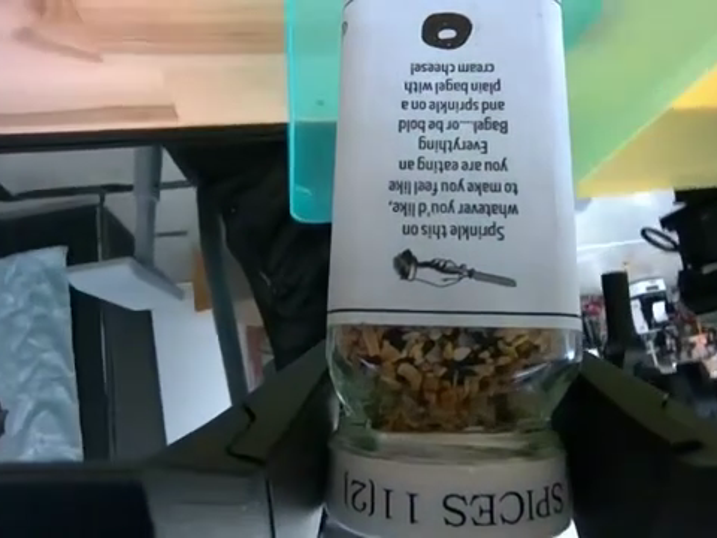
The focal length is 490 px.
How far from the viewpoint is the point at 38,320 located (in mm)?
1953

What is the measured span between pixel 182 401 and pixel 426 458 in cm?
253.7

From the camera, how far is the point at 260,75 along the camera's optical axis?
0.262 meters

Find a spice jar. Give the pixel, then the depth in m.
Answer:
(448,165), 0.072 m

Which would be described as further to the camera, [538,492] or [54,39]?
[54,39]

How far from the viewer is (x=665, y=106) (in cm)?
22.4

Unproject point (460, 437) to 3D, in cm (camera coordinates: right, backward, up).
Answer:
(1.5, -6.8, -2.4)

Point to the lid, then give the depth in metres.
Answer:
[451,490], 0.064 metres

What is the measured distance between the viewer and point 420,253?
70 millimetres

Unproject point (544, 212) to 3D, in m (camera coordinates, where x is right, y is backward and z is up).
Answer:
(0.027, -0.070, 0.008)

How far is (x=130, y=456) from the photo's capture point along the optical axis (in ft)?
6.190

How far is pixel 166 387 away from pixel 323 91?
2.397 m

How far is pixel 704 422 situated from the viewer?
64 millimetres

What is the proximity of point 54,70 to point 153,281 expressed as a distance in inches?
22.08

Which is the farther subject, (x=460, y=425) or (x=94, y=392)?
(x=94, y=392)

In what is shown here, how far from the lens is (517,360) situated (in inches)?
2.64

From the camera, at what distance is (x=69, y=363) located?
1.886 metres

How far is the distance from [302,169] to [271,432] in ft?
0.801
